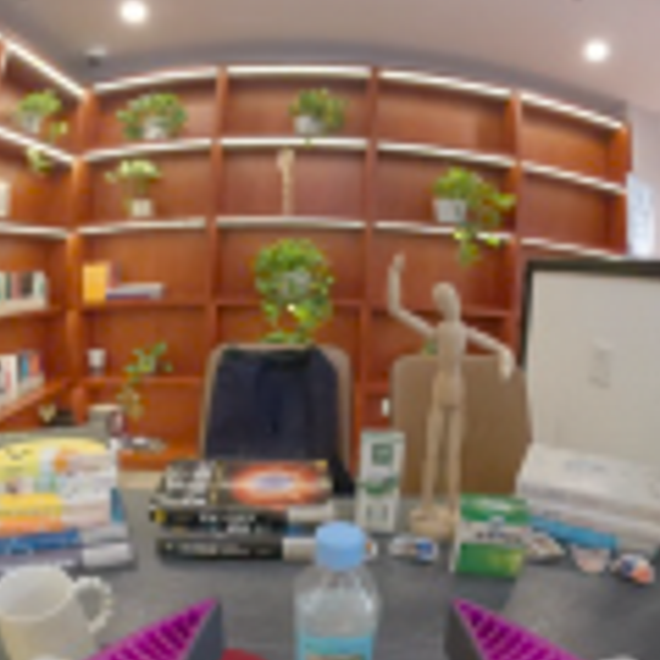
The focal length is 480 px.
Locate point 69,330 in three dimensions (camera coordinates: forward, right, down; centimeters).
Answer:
(239.8, -142.6, -5.0)

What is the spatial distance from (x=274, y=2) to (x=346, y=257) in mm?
1439

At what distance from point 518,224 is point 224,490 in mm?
2375

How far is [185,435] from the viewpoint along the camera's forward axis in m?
2.625

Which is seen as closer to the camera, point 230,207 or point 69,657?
point 69,657

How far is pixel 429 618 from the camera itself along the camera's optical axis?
1.403 ft

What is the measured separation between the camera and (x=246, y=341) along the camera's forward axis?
103.37 inches

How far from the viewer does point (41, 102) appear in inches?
71.96

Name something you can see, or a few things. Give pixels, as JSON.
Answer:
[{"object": "upright clear bottle", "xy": [341, 623]}]

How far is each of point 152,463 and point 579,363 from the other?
7.184 ft

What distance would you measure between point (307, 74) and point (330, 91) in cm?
17.1

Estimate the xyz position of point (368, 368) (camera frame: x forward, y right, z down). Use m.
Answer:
(2.649, 0.212, 0.208)

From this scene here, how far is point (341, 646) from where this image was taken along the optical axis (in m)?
0.267

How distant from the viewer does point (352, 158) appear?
8.340 ft

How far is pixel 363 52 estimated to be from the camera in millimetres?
2325

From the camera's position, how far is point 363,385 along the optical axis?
2.615 metres

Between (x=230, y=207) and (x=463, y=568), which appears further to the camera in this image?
(x=230, y=207)

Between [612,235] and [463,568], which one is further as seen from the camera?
[612,235]
